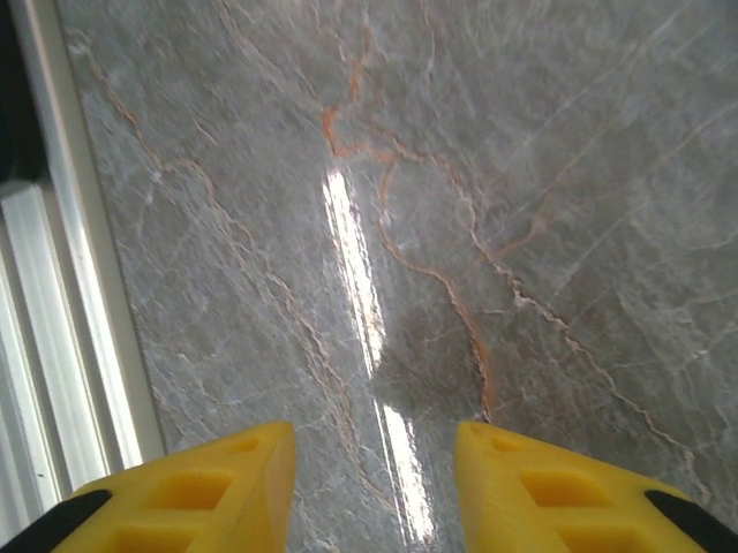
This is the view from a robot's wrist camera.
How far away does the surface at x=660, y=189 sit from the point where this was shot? Approximately 98 mm.
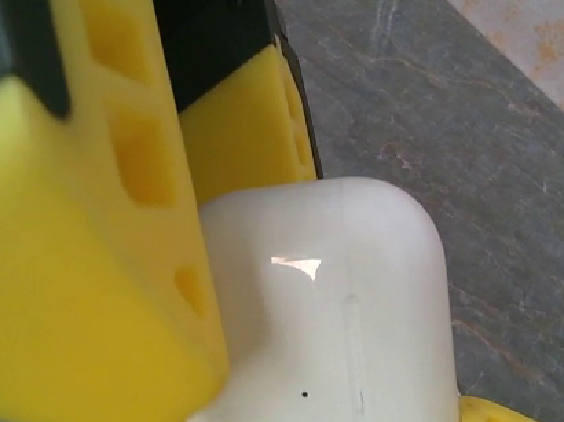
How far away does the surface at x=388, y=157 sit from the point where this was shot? Approximately 508 mm.
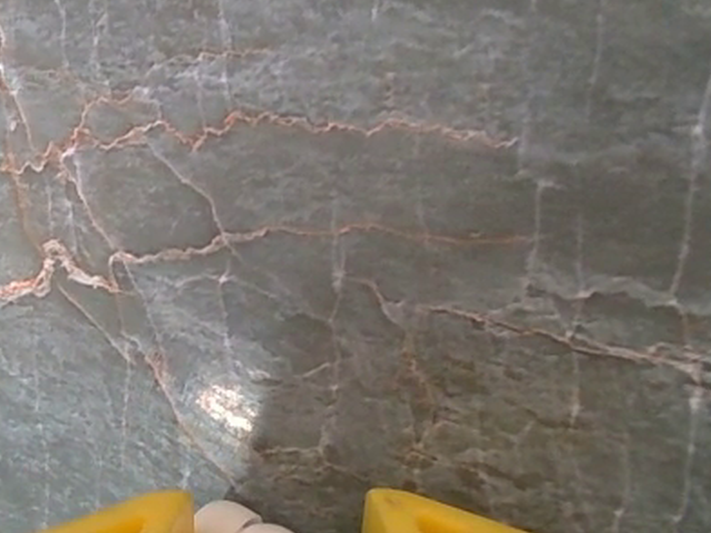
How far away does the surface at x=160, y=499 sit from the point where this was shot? Approximately 84 mm.
